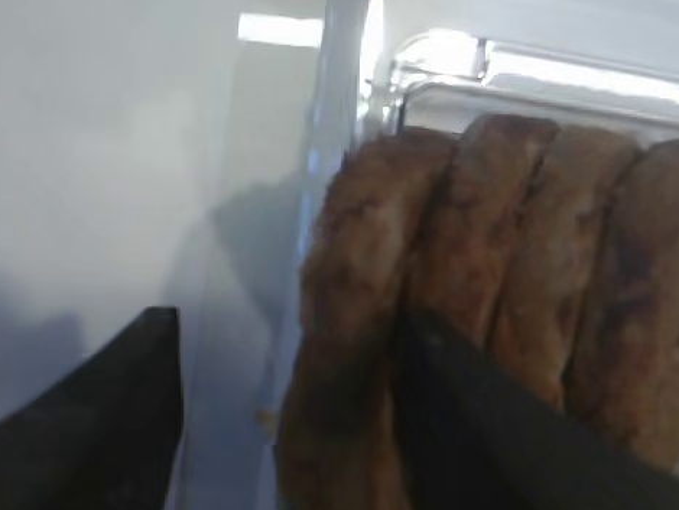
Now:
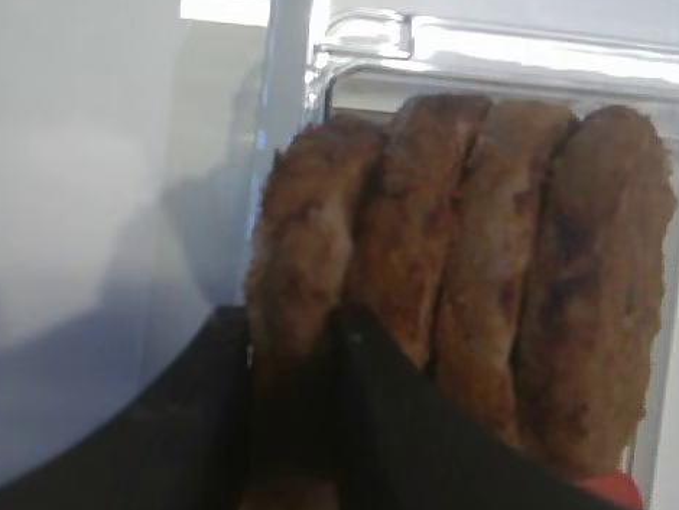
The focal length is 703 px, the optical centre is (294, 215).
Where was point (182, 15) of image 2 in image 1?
[240, 35]
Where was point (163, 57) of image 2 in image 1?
[220, 73]
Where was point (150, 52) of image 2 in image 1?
[208, 69]
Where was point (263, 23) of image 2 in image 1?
[315, 43]
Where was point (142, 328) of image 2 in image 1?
[193, 338]
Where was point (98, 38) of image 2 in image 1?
[159, 55]
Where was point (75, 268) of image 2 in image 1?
[131, 277]
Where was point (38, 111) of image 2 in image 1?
[99, 125]
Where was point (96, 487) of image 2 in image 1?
on the gripper
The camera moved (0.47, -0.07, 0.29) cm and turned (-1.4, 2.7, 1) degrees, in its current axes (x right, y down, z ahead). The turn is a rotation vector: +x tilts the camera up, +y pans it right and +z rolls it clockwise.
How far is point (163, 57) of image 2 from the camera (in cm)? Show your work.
In image 1: (220, 73)
Lens distortion: small
Without the rotation = (220, 73) rotated by (1.4, -2.7, -1) degrees = (183, 56)
Disparity in x = 183 - 163 = 20 px
Pixels from centre = 183 - 294 = -111 px
Depth = (focal length · move right - pixels from centre · move ahead) / disparity = (703 · 0.47 - (-111) · 0.29) / 20 = (330.41 - (-32.19)) / 20 = 362.6 / 20 = 18.1 cm
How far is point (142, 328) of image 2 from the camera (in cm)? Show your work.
In image 1: (193, 338)
Lens distortion: small
Without the rotation = (193, 338) rotated by (1.4, -2.7, -1) degrees = (161, 323)
Disparity in x = 161 - 142 = 19 px
Pixels from centre = 161 - 294 = -133 px
Depth = (focal length · move right - pixels from centre · move ahead) / disparity = (703 · 0.47 - (-133) · 0.29) / 19 = (330.41 - (-38.57)) / 19 = 368.98 / 19 = 19.4 cm
